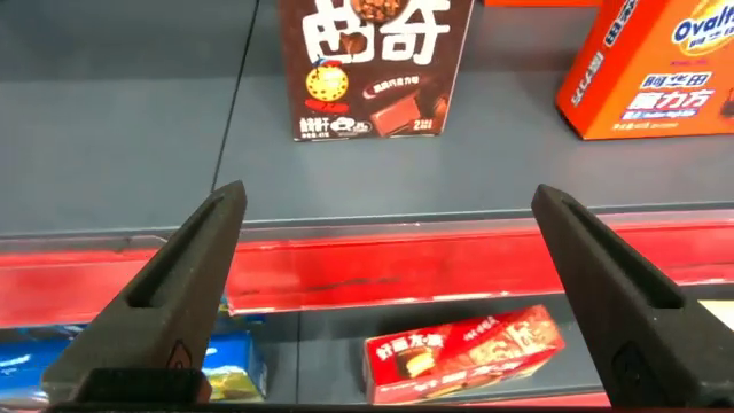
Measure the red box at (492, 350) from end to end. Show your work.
True span ≈ 23.8 cm
Opposite edges: (366, 376), (561, 337)
Span in pixels = √((561 - 366)² + (376 - 337)²) = 199 px
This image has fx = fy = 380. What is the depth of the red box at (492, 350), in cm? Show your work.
Distance from the camera = focal length × true span / span in pixels = 380 × 23.8 / 199 = 45.4 cm
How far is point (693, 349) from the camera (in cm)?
6.8
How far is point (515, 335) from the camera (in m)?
0.445
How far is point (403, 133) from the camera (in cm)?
22.1
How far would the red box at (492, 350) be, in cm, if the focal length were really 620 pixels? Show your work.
Distance from the camera = focal length × true span / span in pixels = 620 × 23.8 / 199 = 74.2 cm
